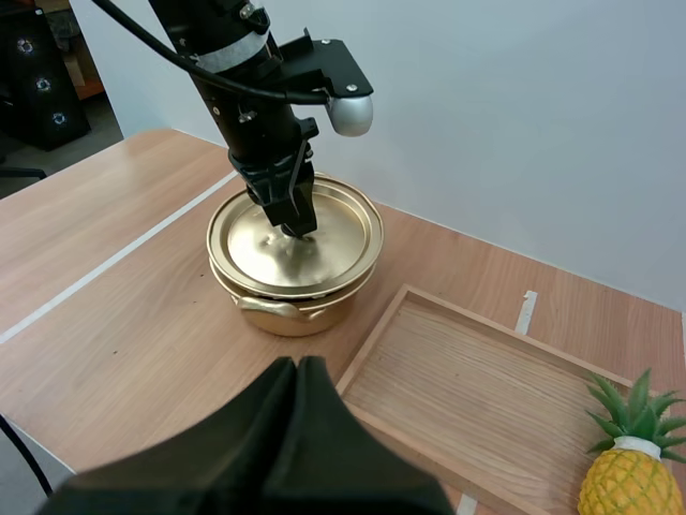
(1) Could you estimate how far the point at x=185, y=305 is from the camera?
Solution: It's roughly 445 mm from the lens.
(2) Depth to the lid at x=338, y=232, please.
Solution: Estimated at 426 mm.
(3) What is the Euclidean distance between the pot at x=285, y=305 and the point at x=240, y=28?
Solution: The distance is about 197 mm.
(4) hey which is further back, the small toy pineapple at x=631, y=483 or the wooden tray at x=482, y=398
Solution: That's the wooden tray.
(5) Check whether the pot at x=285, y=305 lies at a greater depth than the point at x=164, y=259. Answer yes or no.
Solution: no
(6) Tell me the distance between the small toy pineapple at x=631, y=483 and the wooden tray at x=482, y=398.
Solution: Approximately 122 mm.
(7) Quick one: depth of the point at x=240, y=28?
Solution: Estimated at 249 mm.
